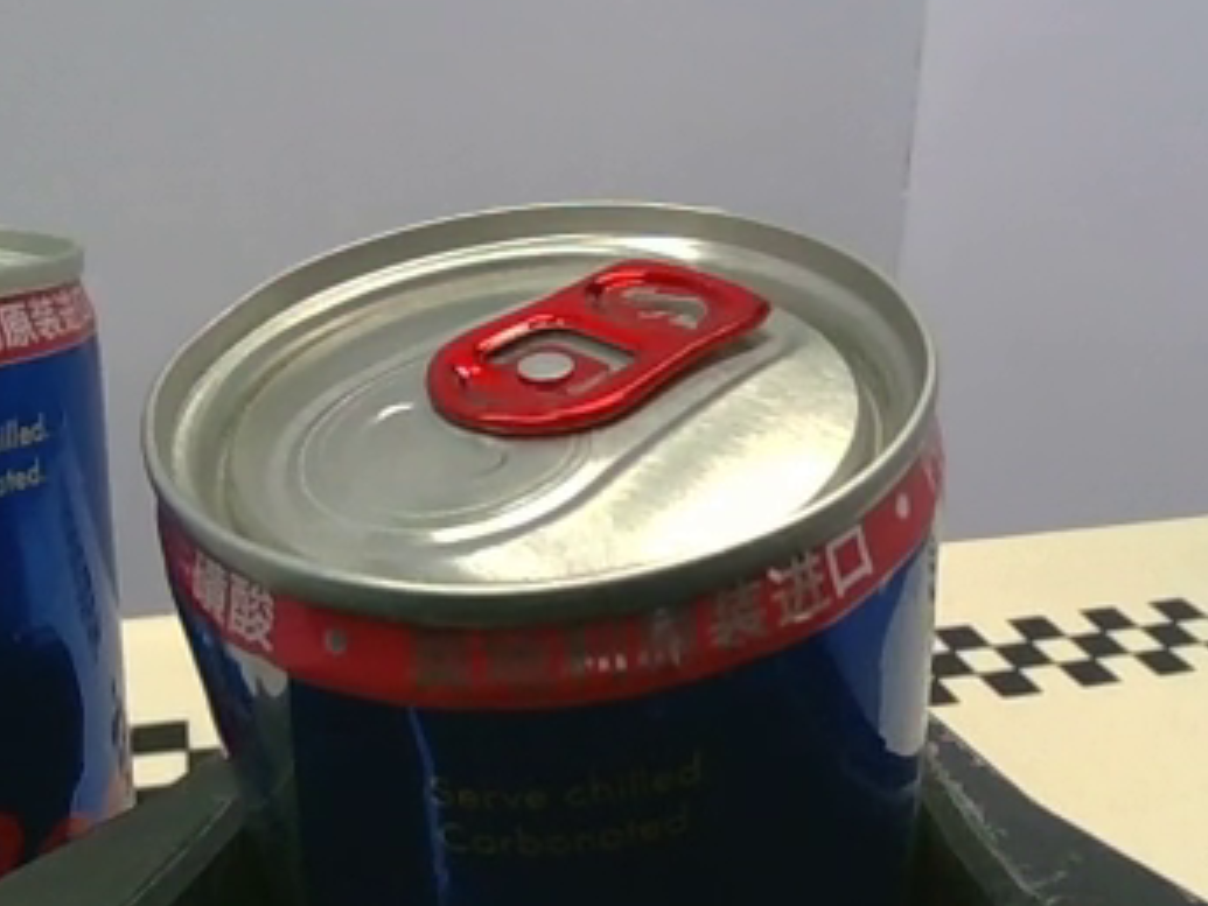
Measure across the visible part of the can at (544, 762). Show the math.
Actual span ≈ 4.5 cm
Edge pixels: (239, 762), (919, 762)
Span in the image = 919 − 239 = 680 px
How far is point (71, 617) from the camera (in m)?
0.127
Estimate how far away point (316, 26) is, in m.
0.521
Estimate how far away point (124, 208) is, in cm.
51.3
